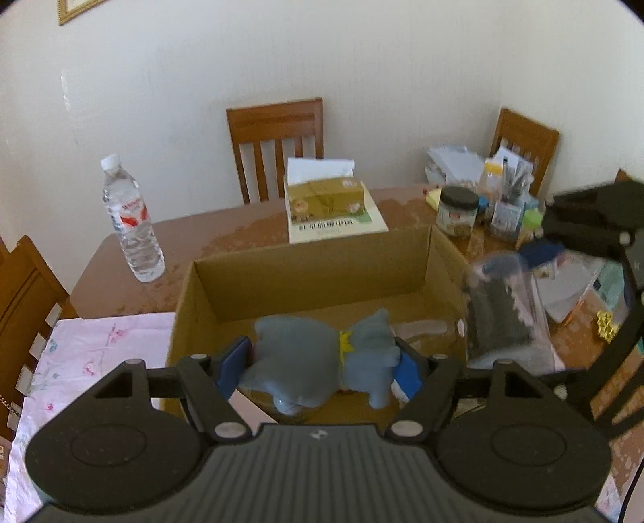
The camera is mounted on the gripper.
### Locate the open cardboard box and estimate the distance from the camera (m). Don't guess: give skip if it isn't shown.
306,278, 0.354 meters

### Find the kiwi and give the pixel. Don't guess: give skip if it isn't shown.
skip

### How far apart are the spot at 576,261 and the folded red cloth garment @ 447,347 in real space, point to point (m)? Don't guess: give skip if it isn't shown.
skip

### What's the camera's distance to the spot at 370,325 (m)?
0.131

